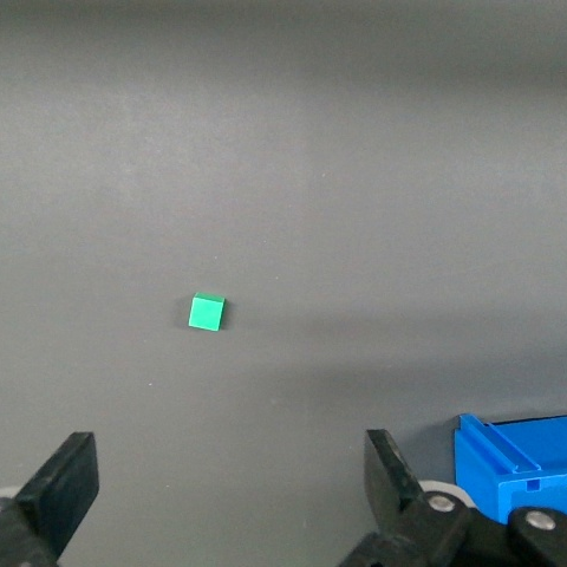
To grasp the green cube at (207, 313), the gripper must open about 4.0 cm.
